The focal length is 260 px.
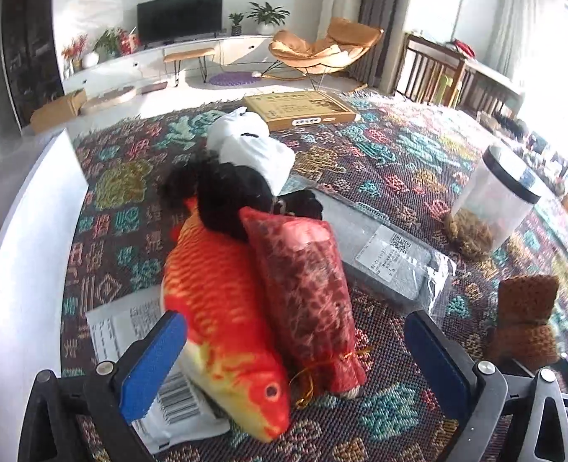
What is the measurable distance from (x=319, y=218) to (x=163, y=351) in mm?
155

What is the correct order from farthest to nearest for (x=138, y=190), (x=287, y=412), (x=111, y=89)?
(x=111, y=89)
(x=138, y=190)
(x=287, y=412)

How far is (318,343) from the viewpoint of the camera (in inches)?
5.73

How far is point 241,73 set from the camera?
2.209 m

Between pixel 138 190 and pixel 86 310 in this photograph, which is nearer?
pixel 86 310

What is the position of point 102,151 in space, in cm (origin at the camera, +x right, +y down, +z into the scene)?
(-32.4, -14.4, 36.4)

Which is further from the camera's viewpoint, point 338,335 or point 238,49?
point 238,49

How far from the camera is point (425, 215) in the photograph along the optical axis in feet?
0.992

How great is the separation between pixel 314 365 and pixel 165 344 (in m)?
0.097

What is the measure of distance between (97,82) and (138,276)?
2882 millimetres

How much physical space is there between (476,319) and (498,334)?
3.8 cm

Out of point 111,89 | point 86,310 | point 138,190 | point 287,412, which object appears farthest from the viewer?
point 111,89

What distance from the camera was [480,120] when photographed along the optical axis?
76.5 centimetres

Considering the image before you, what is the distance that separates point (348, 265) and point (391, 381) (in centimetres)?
11.3

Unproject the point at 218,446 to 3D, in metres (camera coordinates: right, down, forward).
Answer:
(-0.049, 0.152, 0.133)

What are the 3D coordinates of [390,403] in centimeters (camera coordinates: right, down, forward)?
(8.3, 13.5, 15.9)

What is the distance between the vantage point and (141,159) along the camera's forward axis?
34.2cm

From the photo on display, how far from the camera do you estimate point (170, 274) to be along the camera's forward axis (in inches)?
6.72

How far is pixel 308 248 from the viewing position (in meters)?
0.168

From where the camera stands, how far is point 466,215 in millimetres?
253

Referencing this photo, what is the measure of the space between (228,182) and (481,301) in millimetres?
285

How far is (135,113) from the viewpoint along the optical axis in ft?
5.504

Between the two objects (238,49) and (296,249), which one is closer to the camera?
(296,249)
